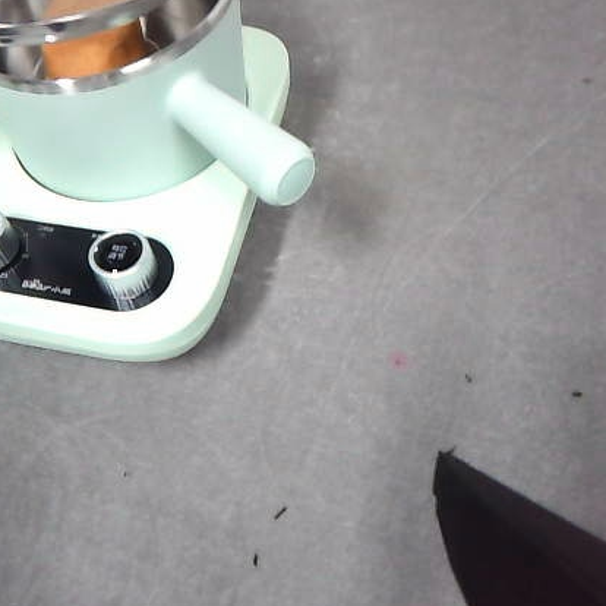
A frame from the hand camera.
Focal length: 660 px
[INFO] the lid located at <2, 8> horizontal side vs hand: left
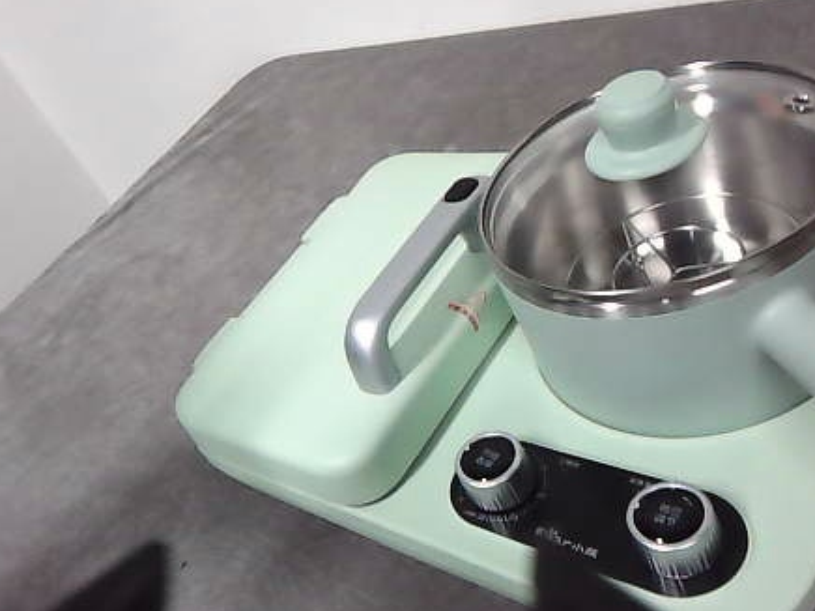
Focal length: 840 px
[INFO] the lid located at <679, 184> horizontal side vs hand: right
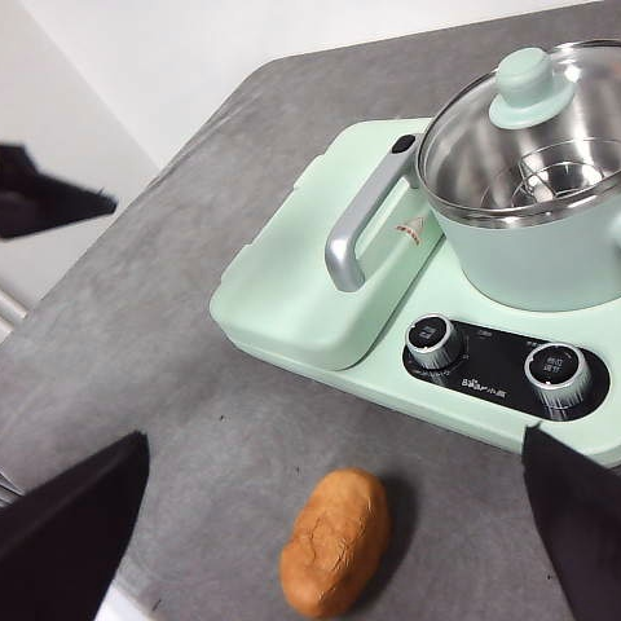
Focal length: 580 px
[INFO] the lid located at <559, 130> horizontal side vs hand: right
